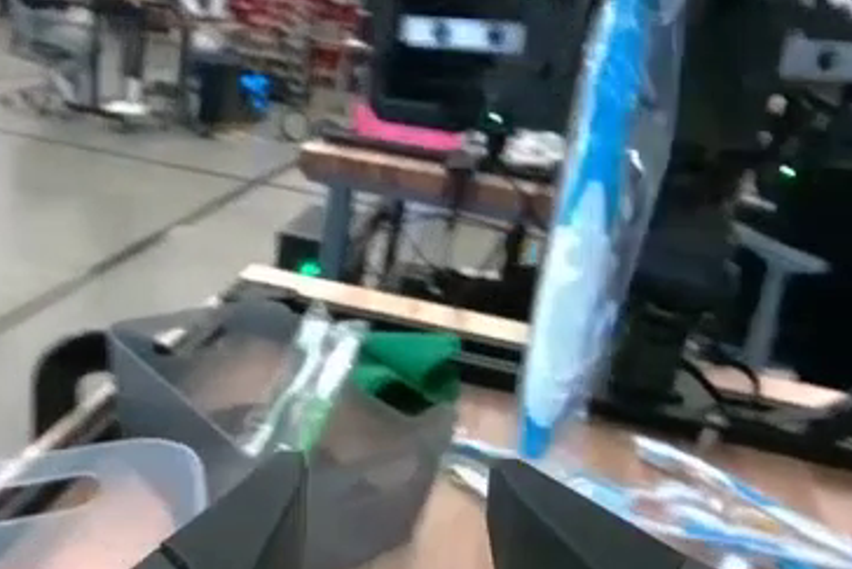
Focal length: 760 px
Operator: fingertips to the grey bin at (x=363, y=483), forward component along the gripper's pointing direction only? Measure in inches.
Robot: 10.0 inches
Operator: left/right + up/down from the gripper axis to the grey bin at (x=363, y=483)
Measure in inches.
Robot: right by 0.2 inches and down by 5.2 inches
